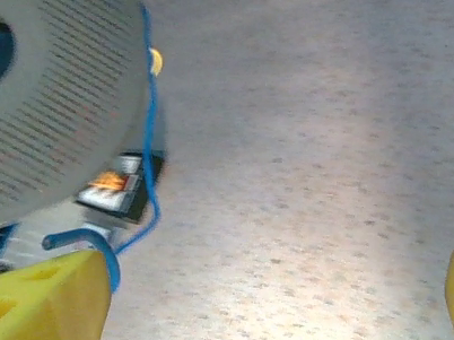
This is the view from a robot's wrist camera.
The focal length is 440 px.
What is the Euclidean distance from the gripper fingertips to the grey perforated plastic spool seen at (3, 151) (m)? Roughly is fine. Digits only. 0.20
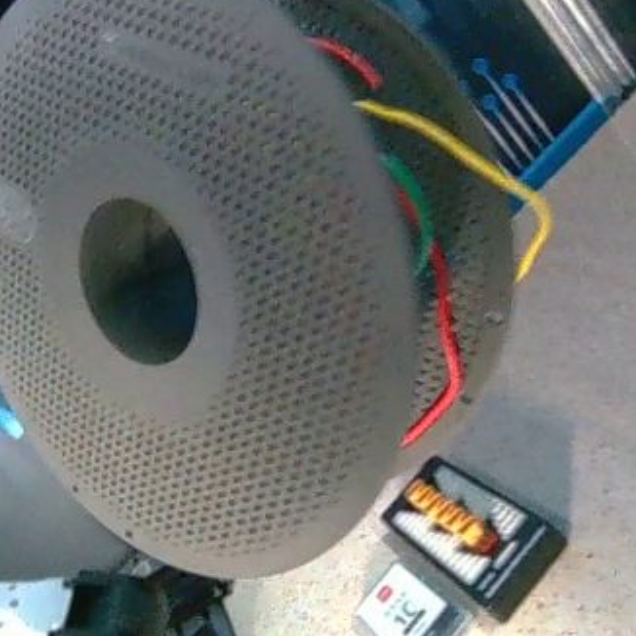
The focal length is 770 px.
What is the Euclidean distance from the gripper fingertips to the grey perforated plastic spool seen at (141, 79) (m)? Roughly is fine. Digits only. 0.15
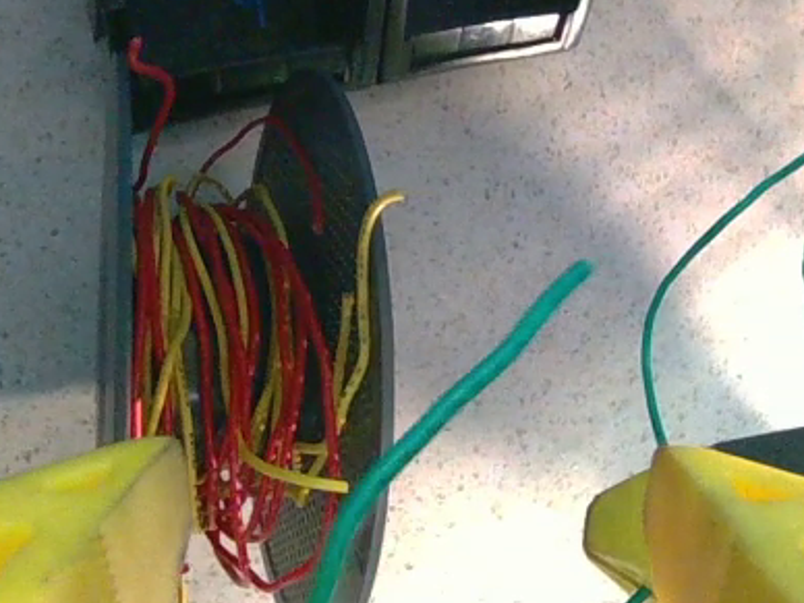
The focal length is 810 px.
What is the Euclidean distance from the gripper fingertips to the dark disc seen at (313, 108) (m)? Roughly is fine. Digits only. 0.18
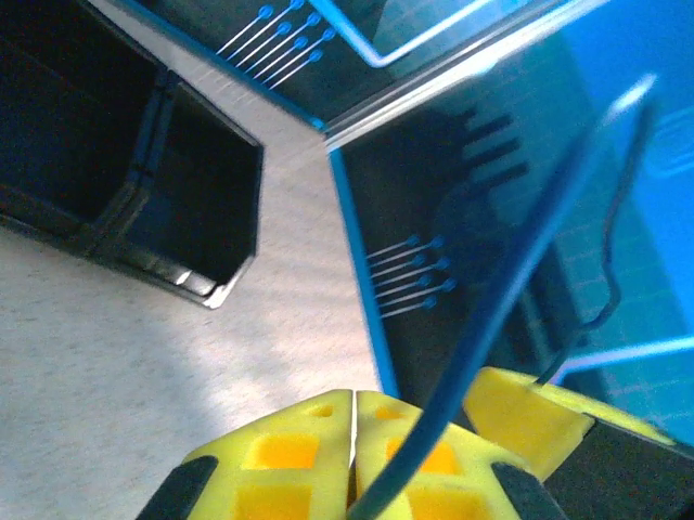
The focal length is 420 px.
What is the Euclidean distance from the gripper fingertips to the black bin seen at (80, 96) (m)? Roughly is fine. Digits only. 0.41
